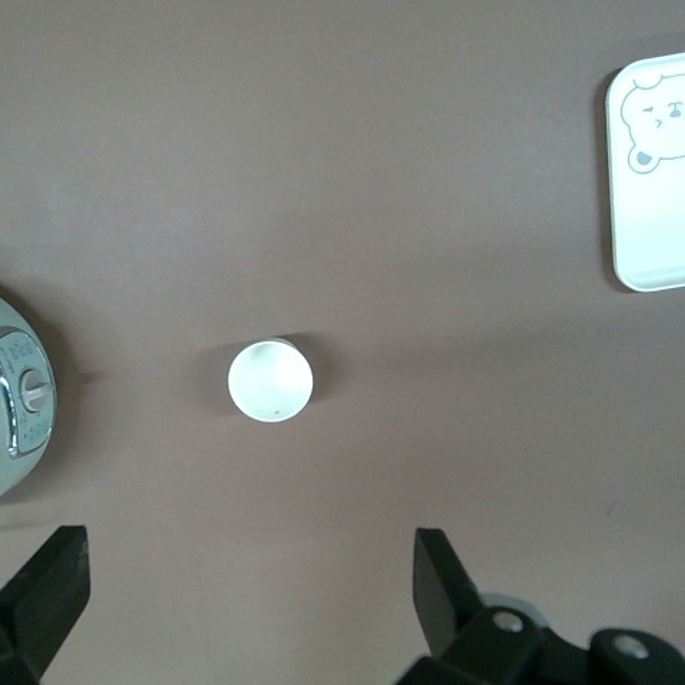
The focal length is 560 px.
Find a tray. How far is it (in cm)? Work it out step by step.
Location: (675, 171)
Edge pixels: (671, 54), (671, 288)
Size in the image = 288 − 54 = 234 px
Real size ≈ 22.4 cm
Distance = focal length × real size ÷ size in the image = 560 × 22.4 ÷ 234 = 53.6 cm
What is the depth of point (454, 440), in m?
0.600
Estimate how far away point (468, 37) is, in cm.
52.9
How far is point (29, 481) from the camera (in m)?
0.623
